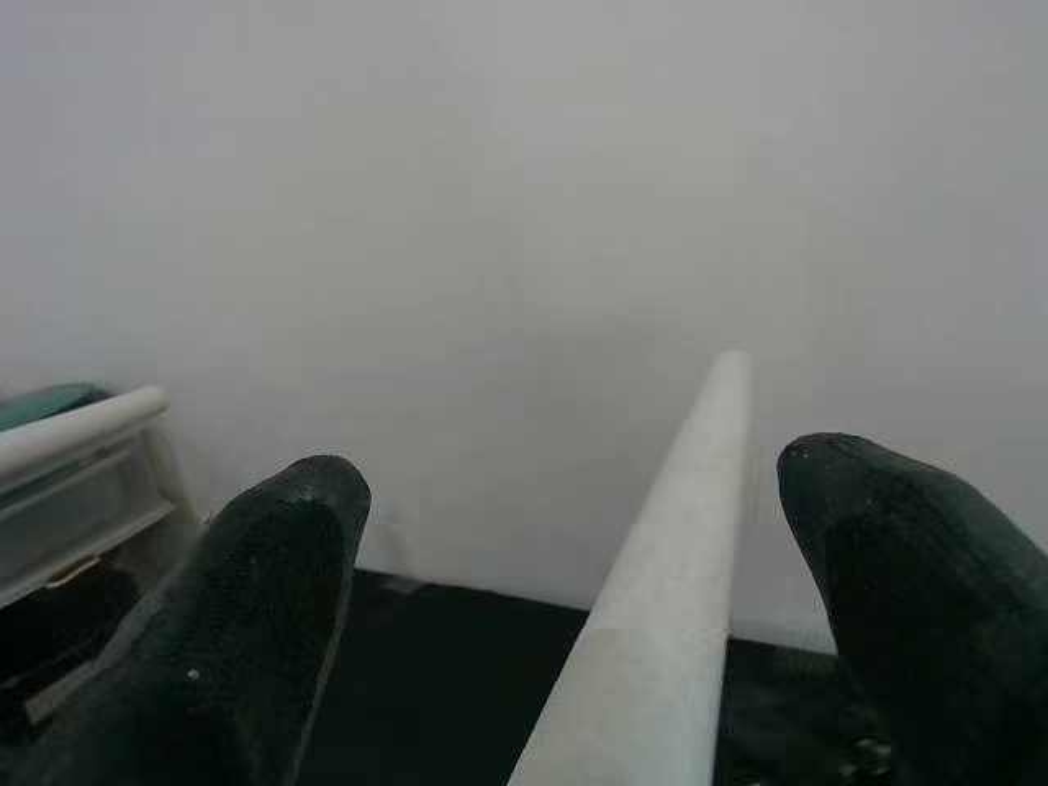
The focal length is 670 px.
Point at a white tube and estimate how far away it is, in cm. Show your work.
Position in the image: (35, 449)
Opposite edges: (68, 411), (87, 451)
Apparent size = sqrt((87 - 68)**2 + (451 - 411)**2) = 44 px
Physical size ~ 5.9 cm
Distance from the camera = focal length * physical size / apparent size = 670 * 5.9 / 44 = 89.8 cm
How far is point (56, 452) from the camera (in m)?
0.860
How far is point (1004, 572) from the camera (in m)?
0.062
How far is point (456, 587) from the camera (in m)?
0.786
